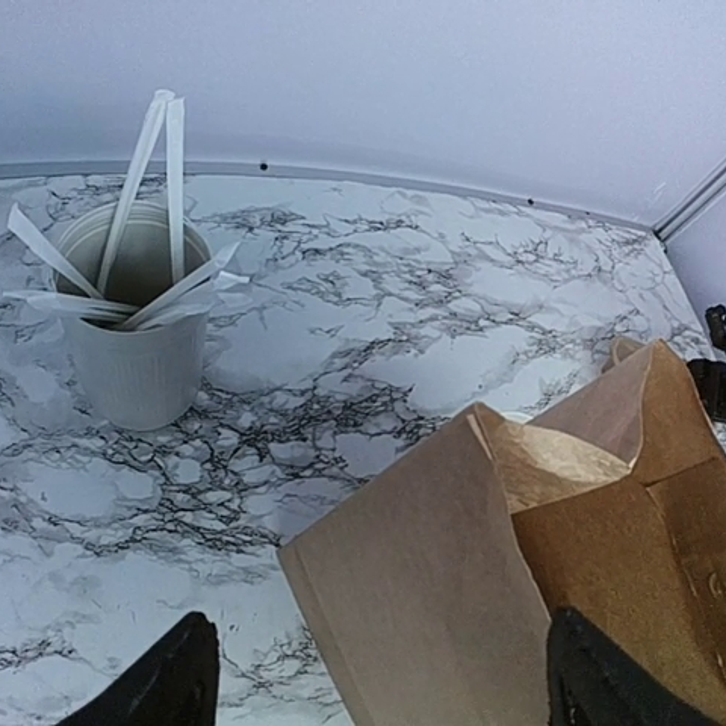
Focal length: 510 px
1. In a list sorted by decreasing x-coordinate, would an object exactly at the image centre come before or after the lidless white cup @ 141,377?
before
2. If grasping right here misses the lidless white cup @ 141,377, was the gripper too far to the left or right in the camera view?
right
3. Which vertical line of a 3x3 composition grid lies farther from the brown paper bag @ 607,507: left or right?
left
